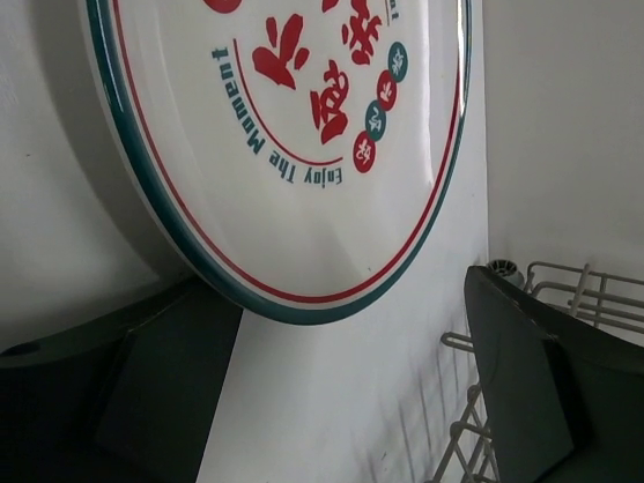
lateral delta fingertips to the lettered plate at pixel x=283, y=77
Left 2.4 cm

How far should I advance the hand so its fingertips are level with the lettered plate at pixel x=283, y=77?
5.4 cm

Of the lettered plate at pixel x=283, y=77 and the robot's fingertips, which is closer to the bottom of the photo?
The robot's fingertips

